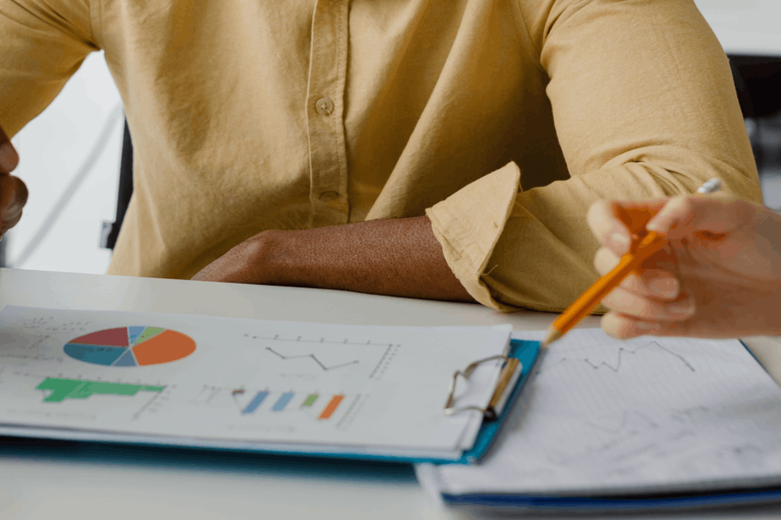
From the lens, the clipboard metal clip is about 16 inches away.
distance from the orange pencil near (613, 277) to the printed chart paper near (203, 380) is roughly 8 inches
